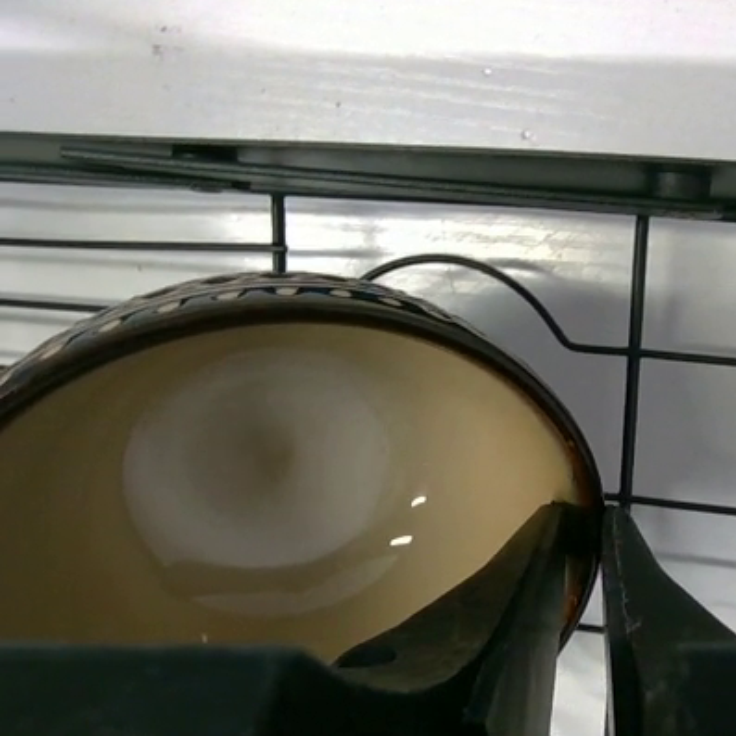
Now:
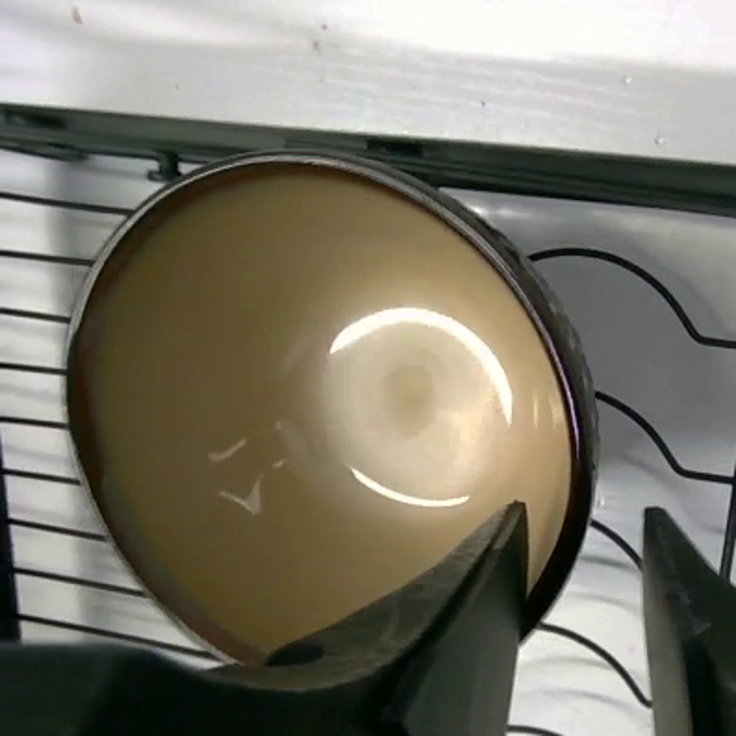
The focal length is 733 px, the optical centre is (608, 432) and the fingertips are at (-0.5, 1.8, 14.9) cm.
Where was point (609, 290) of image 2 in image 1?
[469, 298]
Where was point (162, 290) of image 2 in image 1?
out of view
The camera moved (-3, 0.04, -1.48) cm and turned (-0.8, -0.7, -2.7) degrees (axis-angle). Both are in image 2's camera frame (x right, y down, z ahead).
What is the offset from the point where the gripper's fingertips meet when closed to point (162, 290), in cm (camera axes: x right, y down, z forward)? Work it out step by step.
Same point in image 1: out of view, so can't triangulate
Depth by eye ~ 14.6 cm
Right of the camera = (x - centre x) * depth / focal length = (162 - 608) * 14.6 / 733 = -8.9 cm
Down from the camera = (y - centre y) * depth / focal length = (290 - 432) * 14.6 / 733 = -2.8 cm
Offset = (right, down, depth) - fingertips = (-8.9, -2.8, 14.6) - (-0.5, 1.8, 14.9) = (-8.4, -4.6, -0.3) cm
Between the fingers? no
